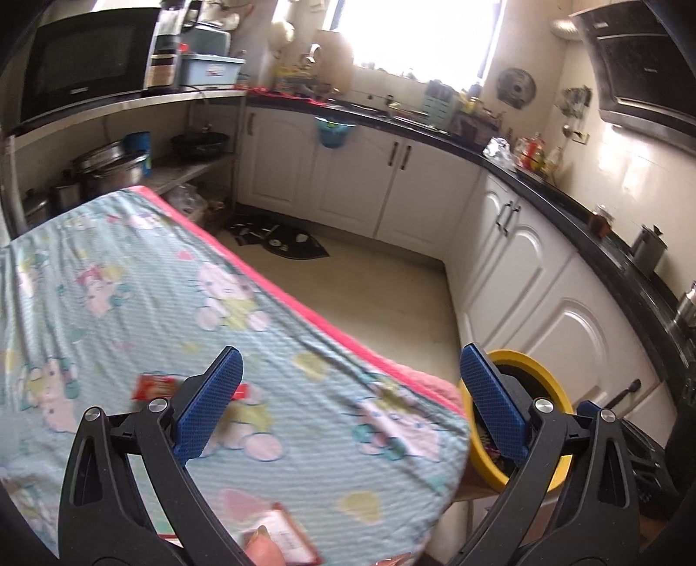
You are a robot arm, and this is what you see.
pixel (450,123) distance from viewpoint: 1.5 m.
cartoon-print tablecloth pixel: (130,283)
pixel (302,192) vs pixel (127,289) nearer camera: Pixel (127,289).
